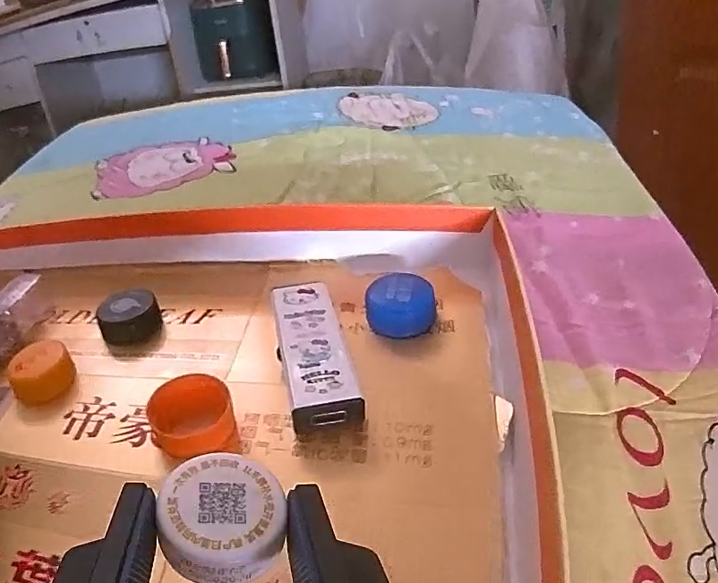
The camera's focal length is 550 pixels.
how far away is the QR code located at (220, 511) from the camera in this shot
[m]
0.108 meters
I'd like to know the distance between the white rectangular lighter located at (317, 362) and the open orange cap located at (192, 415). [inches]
1.9 inches
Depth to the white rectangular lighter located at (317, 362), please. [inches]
7.7 inches
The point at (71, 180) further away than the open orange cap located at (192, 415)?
yes
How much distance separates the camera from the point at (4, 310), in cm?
22.5 centimeters
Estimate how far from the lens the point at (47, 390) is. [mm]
196 millimeters
